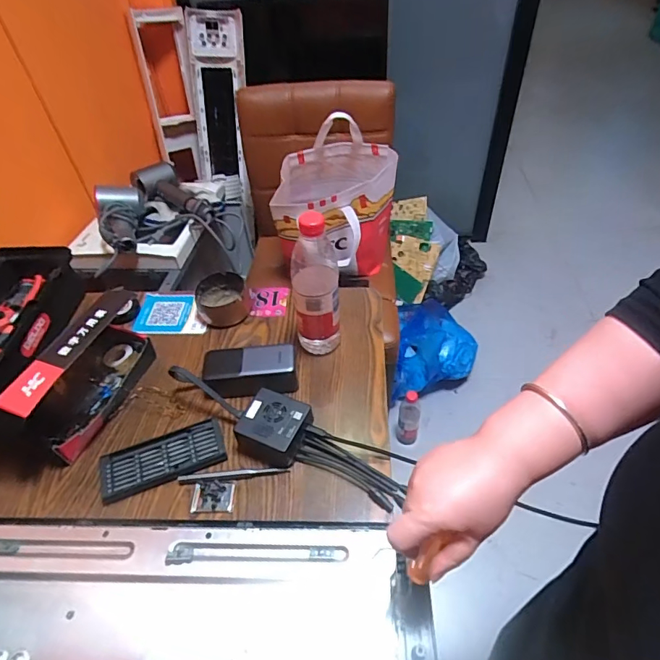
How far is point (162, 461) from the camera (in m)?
0.593
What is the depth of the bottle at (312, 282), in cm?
65.6
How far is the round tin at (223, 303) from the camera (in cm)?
78.2
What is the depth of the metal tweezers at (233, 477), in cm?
58.5
